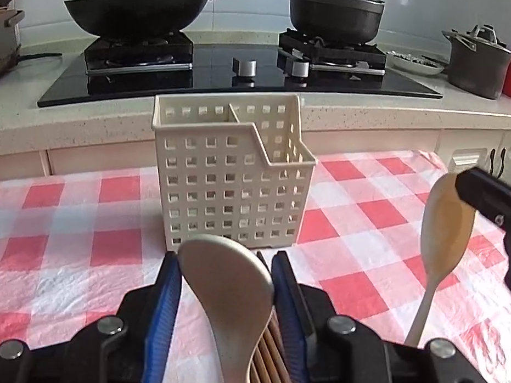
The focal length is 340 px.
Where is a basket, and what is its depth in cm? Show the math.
Pixel: (235, 165)
Edge pixels: (158, 172), (313, 168)
Apparent size = √((313 - 158)² + (172 - 168)²) = 155 px
True size ≈ 14.2 cm
Depth = focal length × true size / apparent size = 340 × 14.2 / 155 = 31.1 cm
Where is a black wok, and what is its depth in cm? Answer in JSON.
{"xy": [138, 17], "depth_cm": 56.0}
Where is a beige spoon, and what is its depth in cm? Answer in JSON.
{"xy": [446, 230], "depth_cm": 17.1}
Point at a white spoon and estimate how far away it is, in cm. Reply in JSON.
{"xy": [229, 282], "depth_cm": 12.2}
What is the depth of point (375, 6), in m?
0.634
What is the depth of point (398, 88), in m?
0.638
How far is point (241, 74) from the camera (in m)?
0.563
